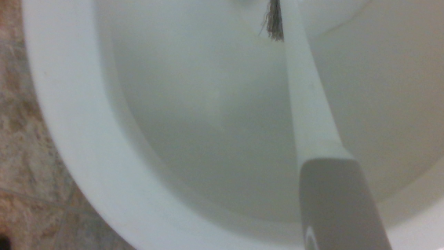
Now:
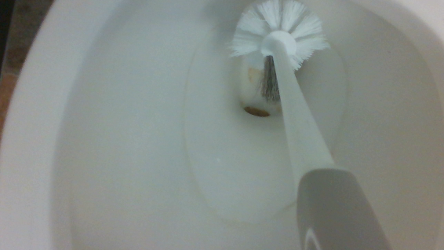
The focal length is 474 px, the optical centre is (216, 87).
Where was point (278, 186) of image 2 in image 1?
[318, 8]
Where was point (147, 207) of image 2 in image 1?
[180, 0]
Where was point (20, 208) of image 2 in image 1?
out of view
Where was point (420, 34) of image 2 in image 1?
out of view
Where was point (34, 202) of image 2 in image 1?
out of view
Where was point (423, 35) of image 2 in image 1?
out of view
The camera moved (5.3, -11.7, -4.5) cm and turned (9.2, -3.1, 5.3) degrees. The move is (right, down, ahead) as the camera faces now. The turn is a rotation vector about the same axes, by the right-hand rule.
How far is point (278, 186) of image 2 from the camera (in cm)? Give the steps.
In image 1: (318, 8)
Lens distortion: small
Corrected for the turn = (318, 8) rotated by (-9.2, 3.1, -5.3) degrees = (339, 74)
Parallax in y = 74 - 186 = -112 px
Pixels from centre = 74 - 87 = -13 px
Depth = (focal length × move down - pixels from centre × move ahead) / parallax = (474 × (-11.7) - (-13) × (-4.5)) / (-112) = (-5545.8 - 58.5) / (-112) = -5604.3 / (-112) = 50.0 cm
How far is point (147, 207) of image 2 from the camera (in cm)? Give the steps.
In image 1: (180, 0)
Lens distortion: small
Corrected for the turn = (180, 0) rotated by (-9.2, 3.1, -5.3) degrees = (202, 80)
Parallax in y = 80 - 207 = -127 px
Pixels from centre = 80 - 87 = -7 px
Depth = (focal length × move down - pixels from centre × move ahead) / parallax = (474 × (-11.7) - (-7) × (-4.5)) / (-127) = (-5545.8 - 31.5) / (-127) = -5577.3 / (-127) = 43.9 cm
